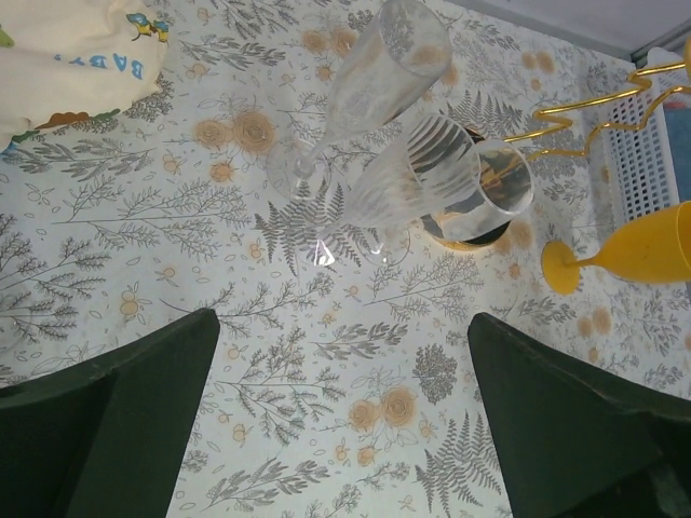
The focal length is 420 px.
Prompt: Which direction, left or right, aligns the end effector with the yellow goblet? Reply in plain English.
Response: Going by the photo, right.

Prompt: What is the remaining forward travel for the fingers to reach the yellow goblet? Reply in plain English.
Response: About 21.2 cm.

